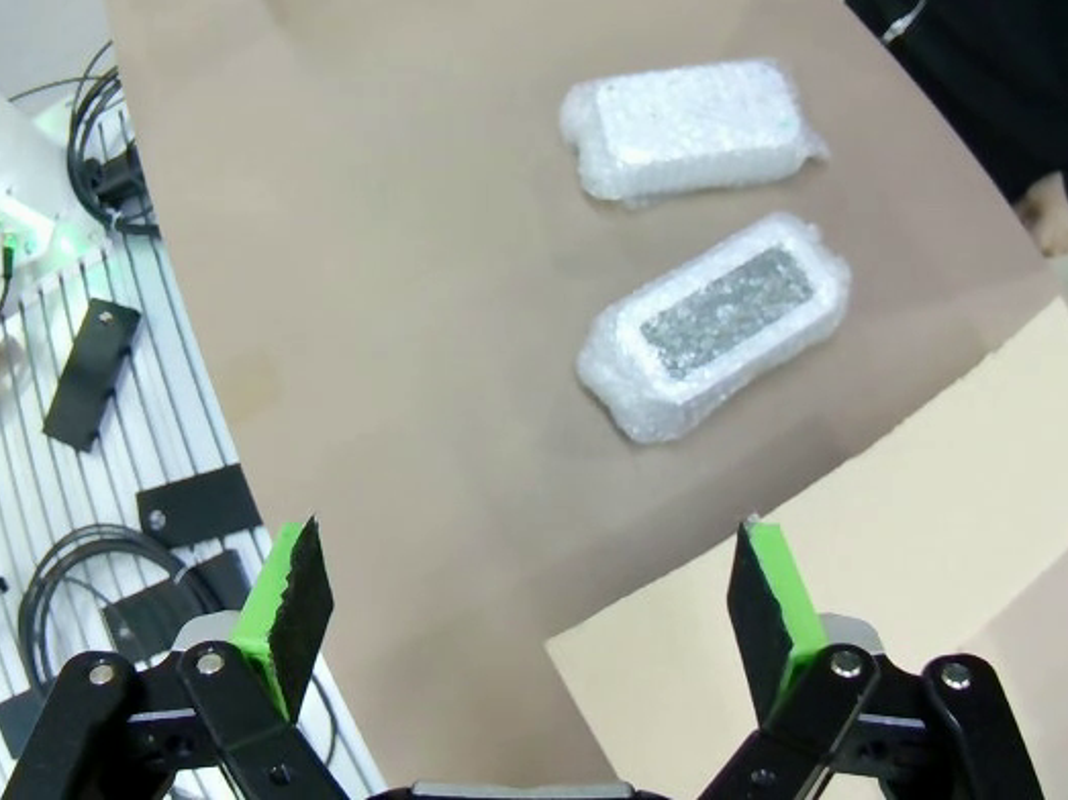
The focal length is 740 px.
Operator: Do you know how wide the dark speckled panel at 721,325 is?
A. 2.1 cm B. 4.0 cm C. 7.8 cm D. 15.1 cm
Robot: B. 4.0 cm
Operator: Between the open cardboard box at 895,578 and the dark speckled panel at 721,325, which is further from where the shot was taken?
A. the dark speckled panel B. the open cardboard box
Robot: A. the dark speckled panel
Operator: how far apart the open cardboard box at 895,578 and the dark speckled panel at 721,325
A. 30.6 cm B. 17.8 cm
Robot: B. 17.8 cm
